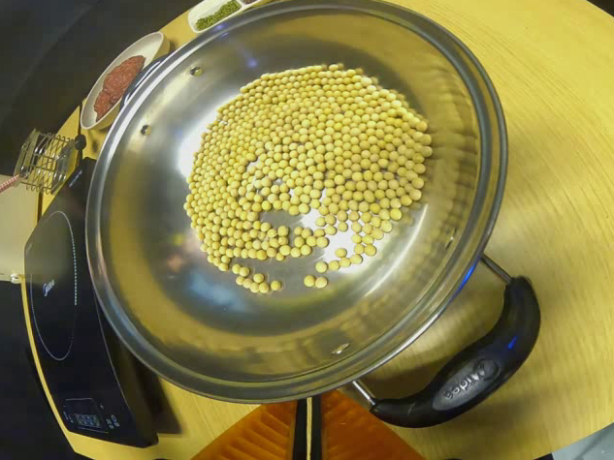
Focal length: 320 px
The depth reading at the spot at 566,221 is 130 mm.
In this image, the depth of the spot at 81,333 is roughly 221 mm.
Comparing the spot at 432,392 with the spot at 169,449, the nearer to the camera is the spot at 432,392.
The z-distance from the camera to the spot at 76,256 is 247 mm.
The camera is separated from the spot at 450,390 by 111 mm.
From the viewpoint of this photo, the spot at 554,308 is 124 mm away.
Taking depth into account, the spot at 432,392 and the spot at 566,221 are 130 mm apart.
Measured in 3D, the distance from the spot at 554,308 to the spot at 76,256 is 387 mm.
